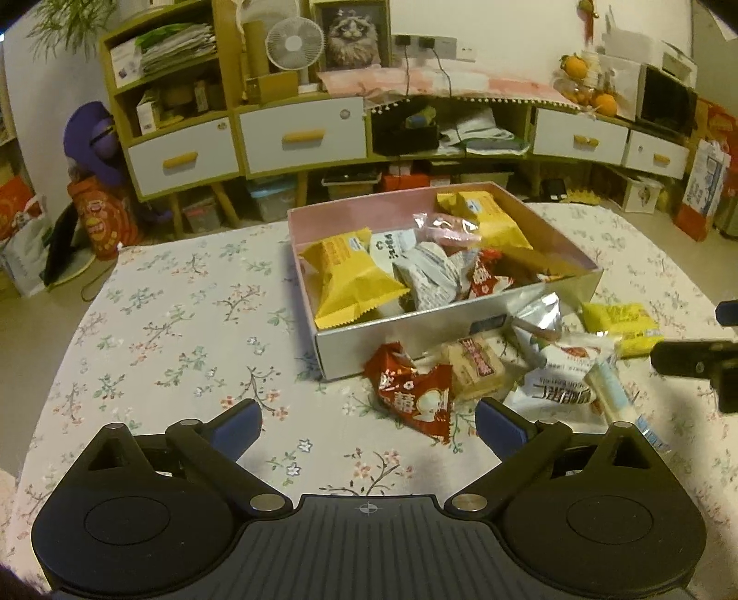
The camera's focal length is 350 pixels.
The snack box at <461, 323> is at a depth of 23.9 cm.
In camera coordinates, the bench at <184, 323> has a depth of 30.1 cm.
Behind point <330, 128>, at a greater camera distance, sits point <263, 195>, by 14.2 cm.
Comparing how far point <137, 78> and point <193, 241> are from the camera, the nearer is point <193, 241>.
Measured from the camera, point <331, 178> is 103.0 cm away.
